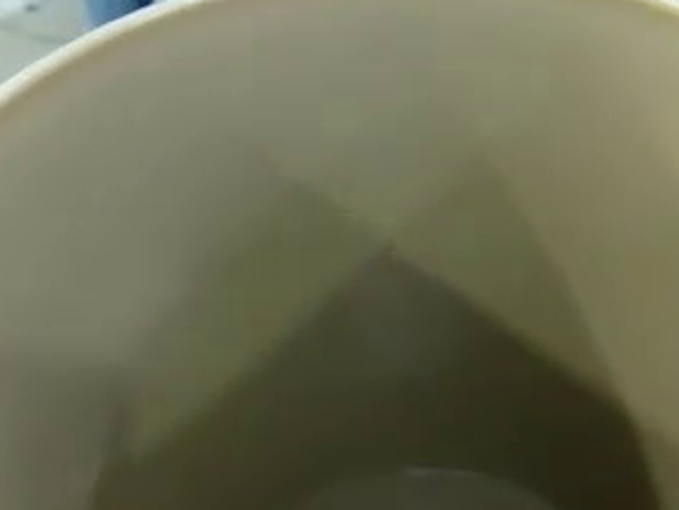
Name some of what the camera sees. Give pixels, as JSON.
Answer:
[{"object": "cup", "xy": [383, 427]}]

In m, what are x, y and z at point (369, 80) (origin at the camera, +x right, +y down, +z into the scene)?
(0.004, -0.022, 0.109)

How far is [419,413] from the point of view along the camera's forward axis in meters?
0.14

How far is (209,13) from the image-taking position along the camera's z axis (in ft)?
0.33

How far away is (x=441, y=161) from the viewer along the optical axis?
113 millimetres

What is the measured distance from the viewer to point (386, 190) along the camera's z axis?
11.7cm

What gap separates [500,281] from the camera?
12.0cm

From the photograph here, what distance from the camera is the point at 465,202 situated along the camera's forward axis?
0.12m

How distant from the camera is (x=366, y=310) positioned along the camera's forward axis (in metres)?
0.13

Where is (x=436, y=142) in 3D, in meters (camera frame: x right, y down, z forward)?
(0.013, -0.015, 0.112)

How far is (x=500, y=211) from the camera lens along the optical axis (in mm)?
114
